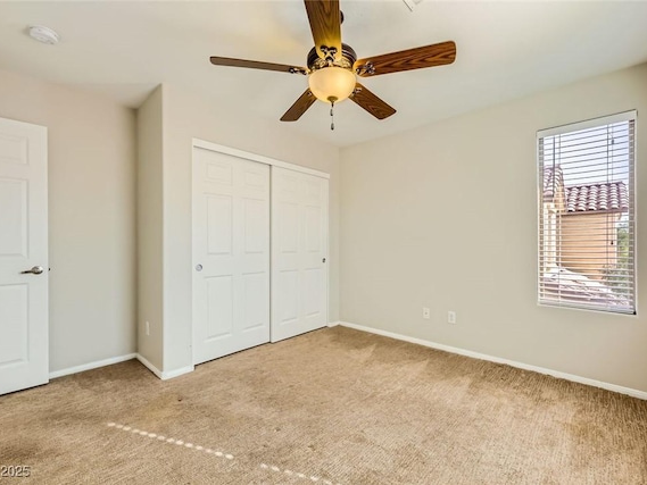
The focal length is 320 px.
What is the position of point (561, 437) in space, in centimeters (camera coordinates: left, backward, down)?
(-143, -188, 117)

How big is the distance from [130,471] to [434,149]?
3.58 meters

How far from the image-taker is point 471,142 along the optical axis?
3165mm

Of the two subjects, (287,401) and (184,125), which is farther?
(184,125)

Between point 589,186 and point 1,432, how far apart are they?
14.5 feet

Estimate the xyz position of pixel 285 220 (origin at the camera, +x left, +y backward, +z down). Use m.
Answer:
(0.44, -3.78, -0.26)

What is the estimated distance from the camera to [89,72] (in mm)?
2529

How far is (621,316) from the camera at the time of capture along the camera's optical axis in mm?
2375

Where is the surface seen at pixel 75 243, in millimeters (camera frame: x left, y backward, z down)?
(2192, -2858, 9)

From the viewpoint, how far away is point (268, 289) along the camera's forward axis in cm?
362

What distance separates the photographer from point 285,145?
3710mm

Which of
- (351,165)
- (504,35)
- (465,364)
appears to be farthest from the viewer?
(351,165)

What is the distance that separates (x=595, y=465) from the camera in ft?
5.42

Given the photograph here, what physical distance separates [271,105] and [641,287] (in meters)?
3.38

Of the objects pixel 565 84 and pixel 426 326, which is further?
pixel 426 326

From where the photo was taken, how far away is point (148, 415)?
84.8 inches

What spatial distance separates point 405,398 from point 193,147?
2.78 m

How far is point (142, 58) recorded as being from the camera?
2.35 m

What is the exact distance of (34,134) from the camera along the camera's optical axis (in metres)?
2.55

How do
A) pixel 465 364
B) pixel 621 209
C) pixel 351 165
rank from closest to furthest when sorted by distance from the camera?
pixel 621 209 → pixel 465 364 → pixel 351 165

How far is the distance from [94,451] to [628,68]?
4.39 metres

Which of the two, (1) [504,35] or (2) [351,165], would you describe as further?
(2) [351,165]

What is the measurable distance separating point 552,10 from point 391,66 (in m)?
0.97
